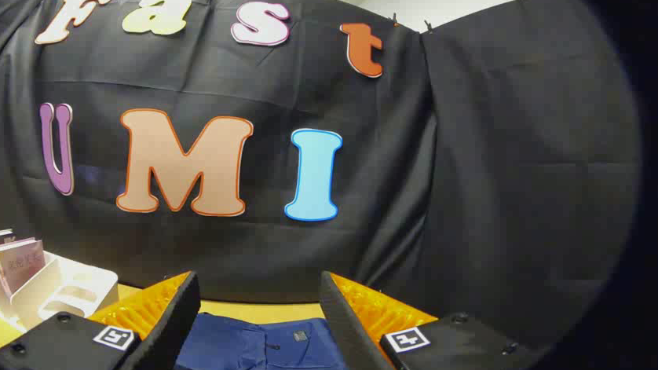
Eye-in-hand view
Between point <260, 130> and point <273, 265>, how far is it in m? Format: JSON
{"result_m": 0.463}

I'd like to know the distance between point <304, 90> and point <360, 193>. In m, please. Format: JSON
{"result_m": 0.416}

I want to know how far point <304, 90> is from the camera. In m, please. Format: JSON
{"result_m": 0.745}

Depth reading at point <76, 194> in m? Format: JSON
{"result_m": 0.448}

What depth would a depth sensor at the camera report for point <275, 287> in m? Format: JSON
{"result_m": 0.746}

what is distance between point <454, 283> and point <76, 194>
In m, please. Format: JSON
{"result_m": 1.263}

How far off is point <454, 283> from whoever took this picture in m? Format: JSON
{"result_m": 0.747}

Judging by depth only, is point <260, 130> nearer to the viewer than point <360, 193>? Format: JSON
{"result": true}

